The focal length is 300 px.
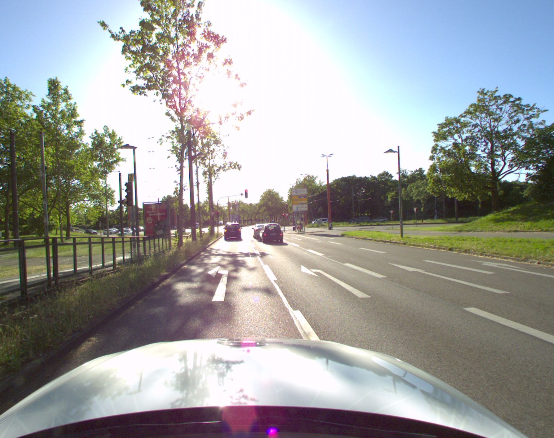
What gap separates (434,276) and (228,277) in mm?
5661

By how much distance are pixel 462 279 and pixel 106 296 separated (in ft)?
27.7

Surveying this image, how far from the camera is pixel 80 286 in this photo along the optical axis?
566 centimetres

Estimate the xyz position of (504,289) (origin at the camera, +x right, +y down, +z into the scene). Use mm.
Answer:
(4841, 1510, 7255)

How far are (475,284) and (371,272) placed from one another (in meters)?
2.61

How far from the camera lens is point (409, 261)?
11.9m

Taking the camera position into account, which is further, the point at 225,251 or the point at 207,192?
the point at 207,192

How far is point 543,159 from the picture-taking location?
81.6 feet

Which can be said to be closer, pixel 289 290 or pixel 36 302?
pixel 36 302

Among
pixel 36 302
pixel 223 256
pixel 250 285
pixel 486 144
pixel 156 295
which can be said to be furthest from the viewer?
pixel 486 144

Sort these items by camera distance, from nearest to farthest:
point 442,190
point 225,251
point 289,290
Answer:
point 289,290
point 225,251
point 442,190

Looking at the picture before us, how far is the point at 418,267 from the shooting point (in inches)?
413

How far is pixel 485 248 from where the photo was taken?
44.8ft

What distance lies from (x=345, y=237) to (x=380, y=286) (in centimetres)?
2141

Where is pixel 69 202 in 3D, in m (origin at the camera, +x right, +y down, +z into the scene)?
(-30.24, -2.43, 39.93)

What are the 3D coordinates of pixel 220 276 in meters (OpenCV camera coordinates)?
(-1.72, 1.67, 8.61)

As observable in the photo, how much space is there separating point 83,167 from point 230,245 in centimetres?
2660

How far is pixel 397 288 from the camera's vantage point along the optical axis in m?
7.35

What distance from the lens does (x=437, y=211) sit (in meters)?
82.1

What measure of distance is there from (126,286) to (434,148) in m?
34.2

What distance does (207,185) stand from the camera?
109 feet

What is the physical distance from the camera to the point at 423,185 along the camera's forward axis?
58.3 metres

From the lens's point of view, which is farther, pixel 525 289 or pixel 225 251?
pixel 225 251
